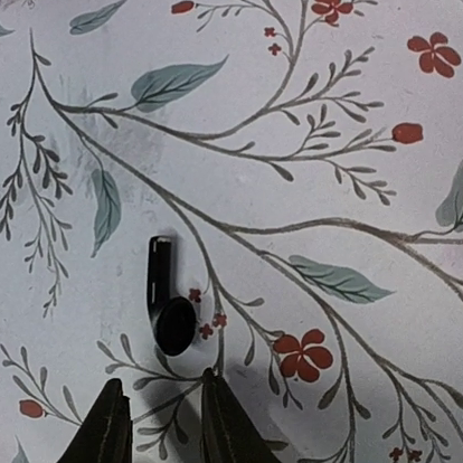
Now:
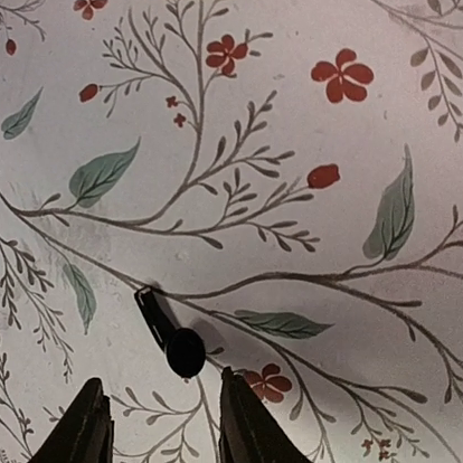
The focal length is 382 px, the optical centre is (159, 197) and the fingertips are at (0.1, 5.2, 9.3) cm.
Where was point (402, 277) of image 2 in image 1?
out of view
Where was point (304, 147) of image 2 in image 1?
[393, 101]
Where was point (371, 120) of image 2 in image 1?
[456, 96]
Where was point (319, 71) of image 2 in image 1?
[414, 42]
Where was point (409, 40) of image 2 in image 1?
out of view
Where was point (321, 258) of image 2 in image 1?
[394, 214]
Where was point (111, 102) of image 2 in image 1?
[205, 19]
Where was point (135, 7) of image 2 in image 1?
out of view
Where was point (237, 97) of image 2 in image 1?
[336, 43]
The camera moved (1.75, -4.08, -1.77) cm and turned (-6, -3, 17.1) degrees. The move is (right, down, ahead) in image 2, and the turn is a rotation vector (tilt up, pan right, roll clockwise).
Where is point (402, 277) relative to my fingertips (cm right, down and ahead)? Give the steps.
Match in image 1: out of view, so can't triangulate
Depth: about 9.1 cm
Right of the camera: about 6.8 cm
Down from the camera: about 2.3 cm
From the fingertips = (right, down, depth) - fingertips = (6.8, 2.3, 9.1) - (0.1, 5.2, 9.3) = (6.7, -2.9, -0.2) cm
Between the fingers? no
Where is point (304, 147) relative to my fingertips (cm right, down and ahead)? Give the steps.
Match in image 1: (393, 101)
Lens distortion: too large to triangulate
Depth: about 10.2 cm
Right of the camera: about 4.1 cm
Down from the camera: about -1.4 cm
From the fingertips = (right, down, depth) - fingertips = (4.1, -1.4, 10.2) - (0.1, 5.2, 9.3) = (4.0, -6.6, 0.9) cm
Between the fingers? no
